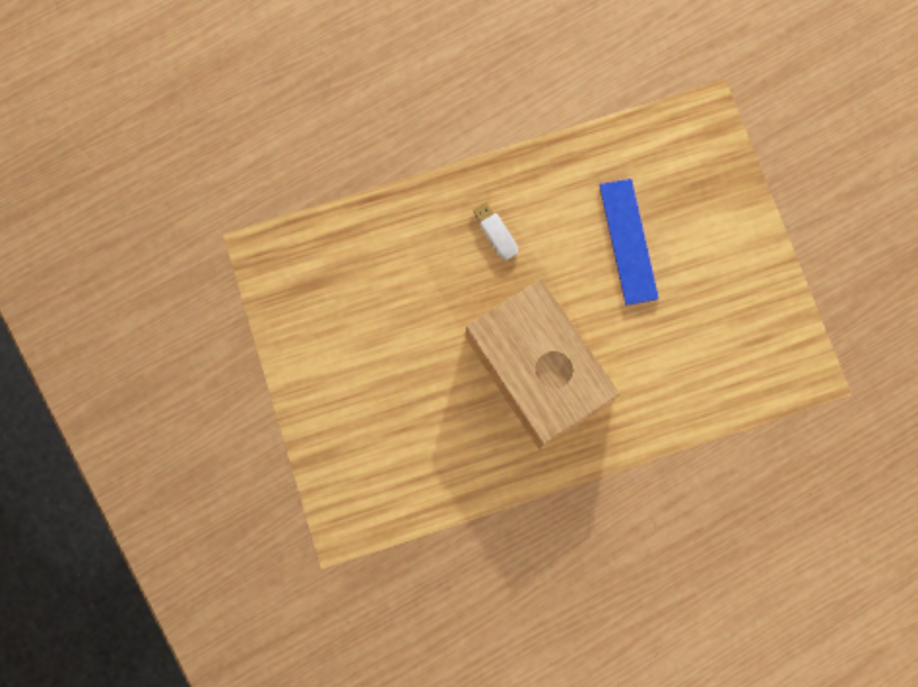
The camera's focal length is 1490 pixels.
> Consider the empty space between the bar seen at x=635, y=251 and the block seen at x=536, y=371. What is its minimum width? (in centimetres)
4.9
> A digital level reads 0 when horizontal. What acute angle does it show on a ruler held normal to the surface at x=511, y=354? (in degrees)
90
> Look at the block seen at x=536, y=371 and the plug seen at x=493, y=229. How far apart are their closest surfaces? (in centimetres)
3.1
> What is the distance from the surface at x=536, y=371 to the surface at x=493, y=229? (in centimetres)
11.9
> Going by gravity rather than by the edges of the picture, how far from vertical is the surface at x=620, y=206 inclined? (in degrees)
90
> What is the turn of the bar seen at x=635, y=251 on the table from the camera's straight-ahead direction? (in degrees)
15
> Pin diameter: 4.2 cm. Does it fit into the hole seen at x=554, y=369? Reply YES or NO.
NO
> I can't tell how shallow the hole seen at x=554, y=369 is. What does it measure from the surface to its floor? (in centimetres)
0.7
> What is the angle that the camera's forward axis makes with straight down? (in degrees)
11
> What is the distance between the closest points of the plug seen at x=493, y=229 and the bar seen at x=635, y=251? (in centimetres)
7.1
